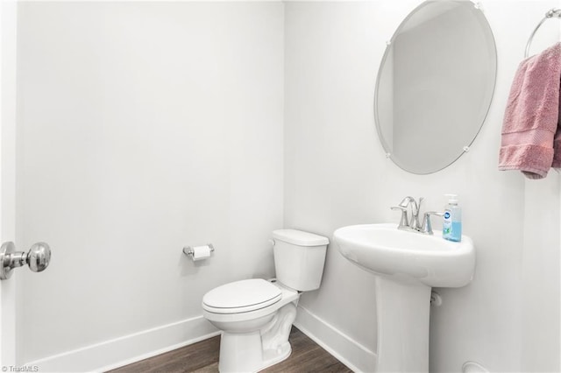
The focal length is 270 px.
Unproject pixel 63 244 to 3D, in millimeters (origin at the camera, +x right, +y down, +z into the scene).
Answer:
(-1139, 306, 1404)

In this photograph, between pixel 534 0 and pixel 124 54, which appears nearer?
pixel 534 0

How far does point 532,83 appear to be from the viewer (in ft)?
2.66

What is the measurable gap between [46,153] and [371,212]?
1711 millimetres

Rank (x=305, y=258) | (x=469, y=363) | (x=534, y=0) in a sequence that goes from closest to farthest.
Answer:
(x=534, y=0) → (x=469, y=363) → (x=305, y=258)

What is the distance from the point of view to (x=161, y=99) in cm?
164

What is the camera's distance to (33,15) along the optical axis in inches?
51.7

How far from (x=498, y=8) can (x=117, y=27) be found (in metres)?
1.83

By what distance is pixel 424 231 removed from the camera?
114cm

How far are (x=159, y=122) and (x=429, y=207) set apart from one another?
1.56 m

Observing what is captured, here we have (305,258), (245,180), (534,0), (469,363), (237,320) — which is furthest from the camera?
(245,180)

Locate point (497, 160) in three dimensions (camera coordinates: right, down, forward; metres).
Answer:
(0.80, -0.10, 0.99)

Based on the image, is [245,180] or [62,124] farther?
[245,180]

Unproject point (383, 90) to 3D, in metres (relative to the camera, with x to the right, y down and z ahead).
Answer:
(0.53, -0.50, 1.39)

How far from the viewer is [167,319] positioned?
1683 millimetres

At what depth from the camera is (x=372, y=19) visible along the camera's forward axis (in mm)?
1439

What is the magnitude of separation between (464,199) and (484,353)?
0.59m

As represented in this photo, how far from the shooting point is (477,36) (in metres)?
1.06

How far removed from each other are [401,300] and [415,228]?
0.31 metres

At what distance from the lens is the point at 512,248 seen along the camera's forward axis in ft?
3.11

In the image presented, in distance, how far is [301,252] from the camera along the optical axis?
1658 mm

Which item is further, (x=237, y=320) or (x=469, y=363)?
(x=237, y=320)

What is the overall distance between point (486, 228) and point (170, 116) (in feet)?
5.63
